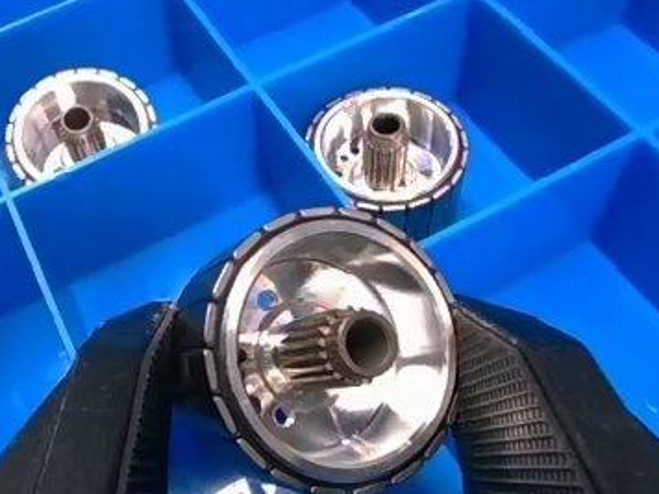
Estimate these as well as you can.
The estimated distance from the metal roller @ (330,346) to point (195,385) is 18mm.
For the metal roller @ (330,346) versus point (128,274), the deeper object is point (128,274).
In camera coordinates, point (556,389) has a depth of 76mm.
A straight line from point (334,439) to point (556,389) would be 28mm long.
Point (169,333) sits 90mm from the camera.
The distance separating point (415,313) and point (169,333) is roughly 32mm.
